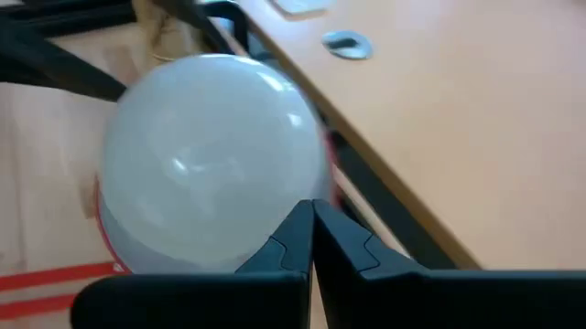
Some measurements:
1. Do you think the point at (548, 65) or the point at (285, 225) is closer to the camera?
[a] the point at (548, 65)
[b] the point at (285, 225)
b
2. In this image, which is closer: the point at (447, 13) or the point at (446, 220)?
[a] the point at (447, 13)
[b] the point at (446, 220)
b
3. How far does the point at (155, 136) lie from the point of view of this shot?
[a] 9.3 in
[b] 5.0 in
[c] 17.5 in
b
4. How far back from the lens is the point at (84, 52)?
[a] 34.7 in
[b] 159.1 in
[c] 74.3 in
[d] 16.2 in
d
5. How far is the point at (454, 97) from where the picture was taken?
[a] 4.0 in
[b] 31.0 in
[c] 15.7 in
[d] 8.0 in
c
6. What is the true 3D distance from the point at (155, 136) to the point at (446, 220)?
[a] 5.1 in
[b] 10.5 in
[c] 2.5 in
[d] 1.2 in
b
